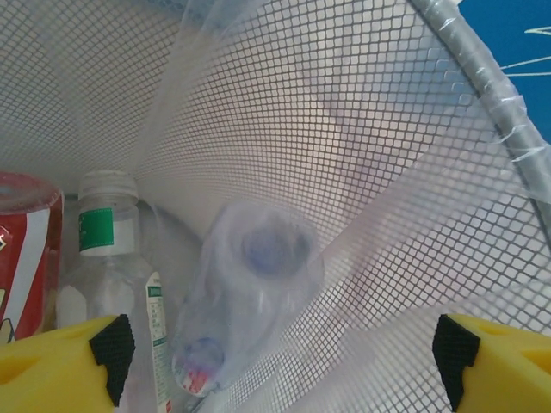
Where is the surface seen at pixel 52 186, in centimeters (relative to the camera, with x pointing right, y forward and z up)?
(-12.5, 18.8, 1.1)

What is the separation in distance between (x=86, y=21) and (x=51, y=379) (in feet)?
0.438

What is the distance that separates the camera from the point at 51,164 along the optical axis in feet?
0.693

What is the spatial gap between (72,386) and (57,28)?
0.444 feet

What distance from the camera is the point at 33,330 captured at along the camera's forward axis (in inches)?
7.16

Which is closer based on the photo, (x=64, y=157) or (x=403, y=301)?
(x=403, y=301)

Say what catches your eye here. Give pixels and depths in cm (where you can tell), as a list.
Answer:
- mesh wall (370, 129)
- clear bottle (250, 301)
- green label (103, 249): 23.4 cm

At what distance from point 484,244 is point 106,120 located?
0.623 feet

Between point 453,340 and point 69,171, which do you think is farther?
point 69,171

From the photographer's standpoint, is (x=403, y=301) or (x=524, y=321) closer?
(x=524, y=321)

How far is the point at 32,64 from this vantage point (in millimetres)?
145

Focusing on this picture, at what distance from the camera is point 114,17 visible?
13.5 cm

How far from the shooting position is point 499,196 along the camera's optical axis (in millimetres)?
101

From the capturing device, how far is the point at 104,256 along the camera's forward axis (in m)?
0.233

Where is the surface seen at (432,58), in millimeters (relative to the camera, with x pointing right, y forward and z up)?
(48, 104, 46)

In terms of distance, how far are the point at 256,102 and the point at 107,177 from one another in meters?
0.144

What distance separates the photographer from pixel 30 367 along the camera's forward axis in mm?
65

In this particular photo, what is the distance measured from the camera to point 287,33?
0.127 m
